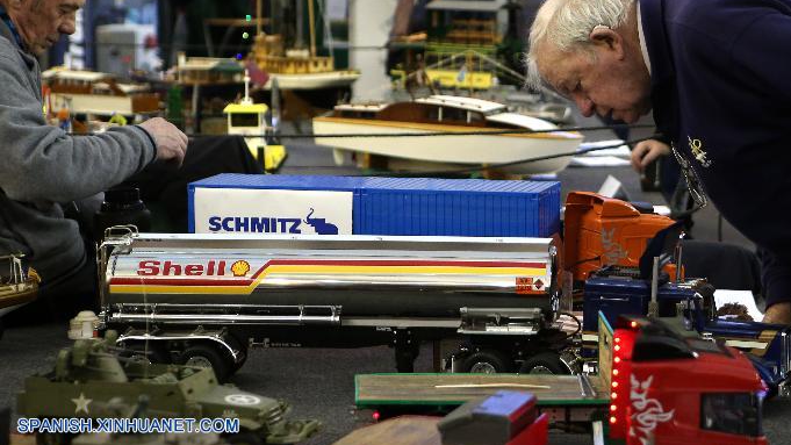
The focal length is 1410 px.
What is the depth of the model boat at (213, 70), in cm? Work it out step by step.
Edges: (174, 69), (244, 73)
True size ≈ 34.3 cm
Apparent size = √((244 − 174)² + (73 − 69)²) = 70 px
Distance from the camera = focal length × true size / apparent size = 1410 × 34.3 / 70 = 690.9 cm
